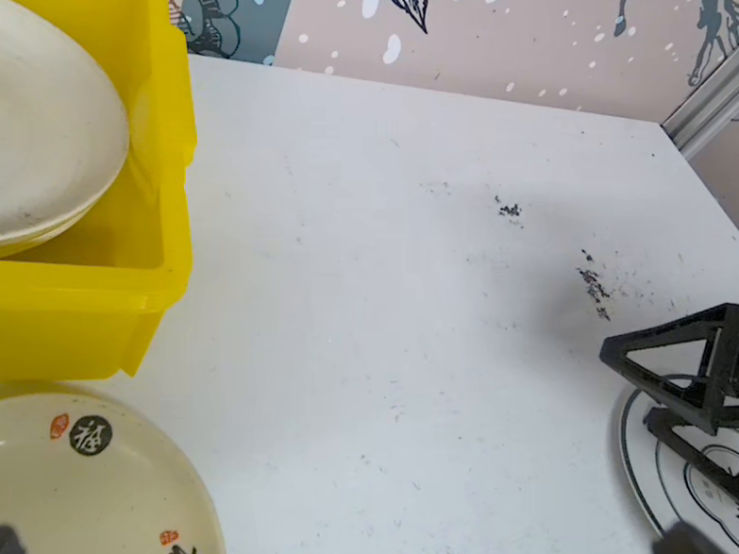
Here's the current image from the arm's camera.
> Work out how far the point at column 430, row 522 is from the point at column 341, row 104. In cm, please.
Just about 31.7 cm.
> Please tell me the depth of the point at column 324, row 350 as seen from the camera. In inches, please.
It's roughly 15.4 in from the lens.
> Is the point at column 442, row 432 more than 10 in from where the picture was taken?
Yes
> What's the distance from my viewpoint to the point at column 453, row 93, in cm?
Its depth is about 62.2 cm.
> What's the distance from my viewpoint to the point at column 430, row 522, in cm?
The camera is 36.5 cm from the point at column 430, row 522.
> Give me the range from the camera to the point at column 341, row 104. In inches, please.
21.0 in from the camera.
